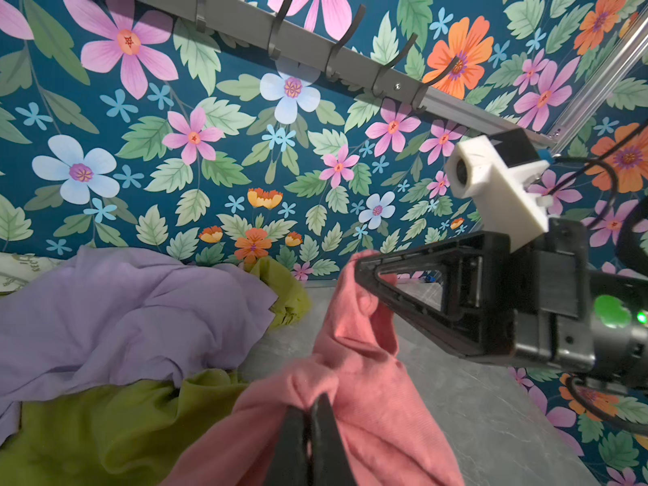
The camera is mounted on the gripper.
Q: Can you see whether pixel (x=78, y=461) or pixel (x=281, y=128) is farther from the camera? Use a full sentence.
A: From the camera's viewpoint, the farther of pixel (x=78, y=461) and pixel (x=281, y=128) is pixel (x=281, y=128).
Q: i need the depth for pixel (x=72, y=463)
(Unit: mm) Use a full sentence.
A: Seen from the camera, pixel (x=72, y=463) lies at a depth of 246 mm.
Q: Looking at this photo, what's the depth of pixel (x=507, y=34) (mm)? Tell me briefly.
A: Along the camera's viewing axis, pixel (x=507, y=34) is 426 mm out.
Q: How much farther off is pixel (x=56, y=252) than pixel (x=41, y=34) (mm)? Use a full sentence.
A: The offset in depth of pixel (x=56, y=252) relative to pixel (x=41, y=34) is 123 mm.
